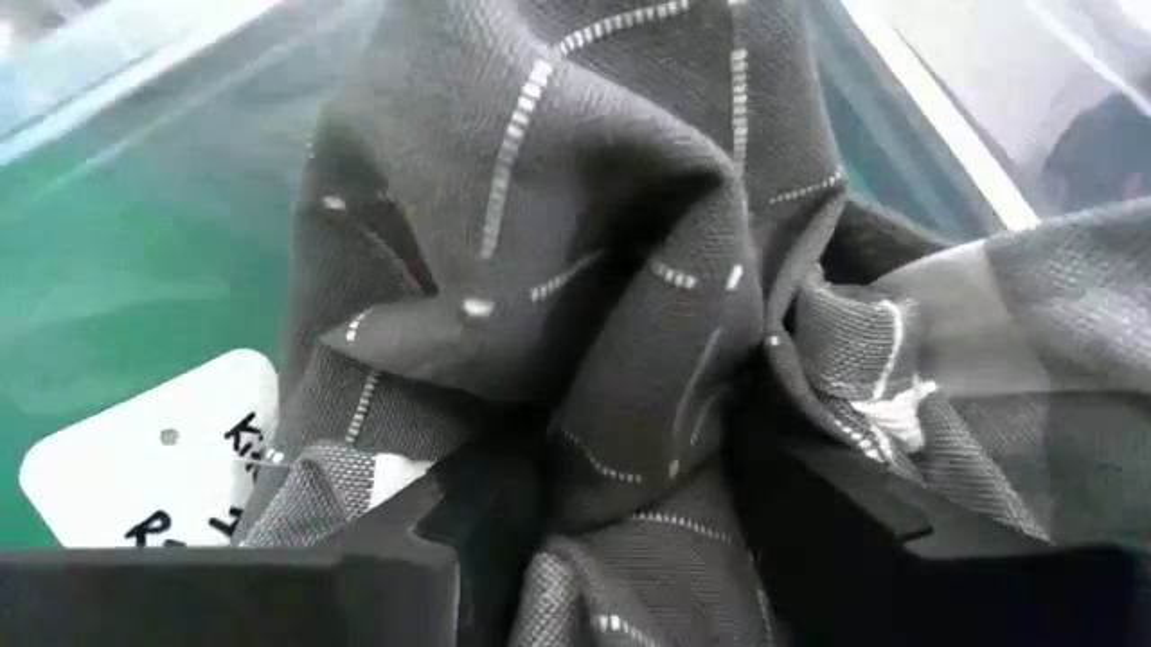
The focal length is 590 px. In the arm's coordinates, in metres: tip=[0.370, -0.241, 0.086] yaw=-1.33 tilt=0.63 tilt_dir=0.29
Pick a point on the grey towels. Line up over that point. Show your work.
Grey towels: pixel (594, 270)
Going straight down, the gripper lands at: (639, 425)
Offset right in the image ~ -0.008 m
Offset up in the image ~ 0.019 m
Image right, in the arm's axes = (cos(yaw), sin(yaw)) = (cos(-1.33), sin(-1.33)) = (0.238, -0.971)
Image up, in the arm's axes = (-sin(yaw), cos(yaw)) = (0.971, 0.238)
Move = offset right * image right + offset up * image up = -0.008 * (0.238, -0.971) + 0.019 * (0.971, 0.238) = (0.017, 0.012) m
Target = tip + move = (0.370, -0.241) + (0.017, 0.012) = (0.387, -0.229) m
Distance to move = sqrt(0.017**2 + 0.012**2) = 0.021 m
Already lined up (within 0.02 m)? 0.021 >= 0.02, so no
